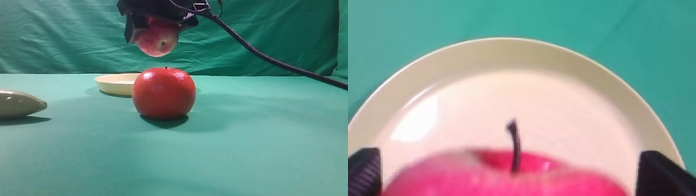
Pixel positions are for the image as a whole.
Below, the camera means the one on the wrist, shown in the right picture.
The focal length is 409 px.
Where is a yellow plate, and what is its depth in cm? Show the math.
Pixel: (492, 88)
Opposite edges: (362, 105), (661, 122)
Apparent span = √((661 − 362)² + (122 − 105)²) = 299 px
Physical span ≈ 17.8 cm
Distance = focal length × physical span / apparent span = 409 × 17.8 / 299 = 24.3 cm
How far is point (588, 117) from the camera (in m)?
0.263
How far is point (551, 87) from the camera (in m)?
0.273
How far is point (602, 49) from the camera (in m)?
0.306
